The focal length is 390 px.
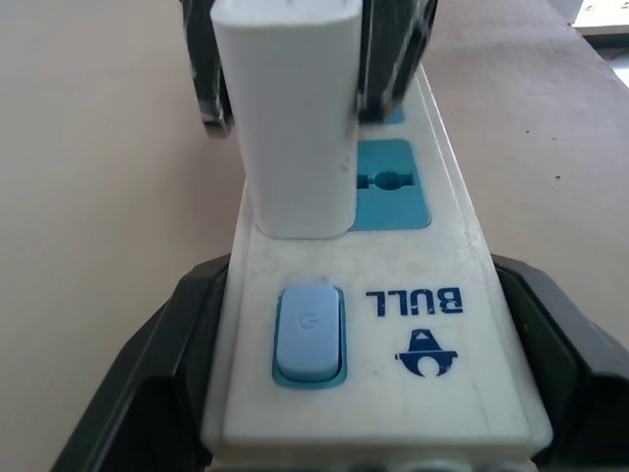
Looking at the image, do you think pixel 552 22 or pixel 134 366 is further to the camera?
pixel 552 22

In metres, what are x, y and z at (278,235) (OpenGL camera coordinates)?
(-0.008, 0.000, -0.090)

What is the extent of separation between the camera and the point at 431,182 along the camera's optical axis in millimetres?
100

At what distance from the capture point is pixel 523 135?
0.543 feet

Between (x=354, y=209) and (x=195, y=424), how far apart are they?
2.13 inches

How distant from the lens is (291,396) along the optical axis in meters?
0.067

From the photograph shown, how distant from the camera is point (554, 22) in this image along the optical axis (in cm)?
22.8

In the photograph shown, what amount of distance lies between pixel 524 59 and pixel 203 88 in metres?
0.200

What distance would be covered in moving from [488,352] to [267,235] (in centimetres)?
5.2

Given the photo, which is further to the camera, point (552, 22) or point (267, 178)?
point (552, 22)

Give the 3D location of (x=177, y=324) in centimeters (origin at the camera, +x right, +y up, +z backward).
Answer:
(-2.4, -1.5, -6.7)

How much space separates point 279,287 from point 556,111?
16.2 centimetres

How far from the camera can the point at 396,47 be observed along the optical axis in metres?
0.065

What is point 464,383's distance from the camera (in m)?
0.068

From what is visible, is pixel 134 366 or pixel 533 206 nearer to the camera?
pixel 134 366

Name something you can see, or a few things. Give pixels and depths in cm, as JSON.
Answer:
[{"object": "strip", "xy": [393, 324], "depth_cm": 7.5}, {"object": "charger", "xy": [288, 117], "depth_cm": 6.5}]

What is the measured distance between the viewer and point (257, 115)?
0.210 ft

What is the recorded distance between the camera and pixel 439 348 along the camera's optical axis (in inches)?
2.82
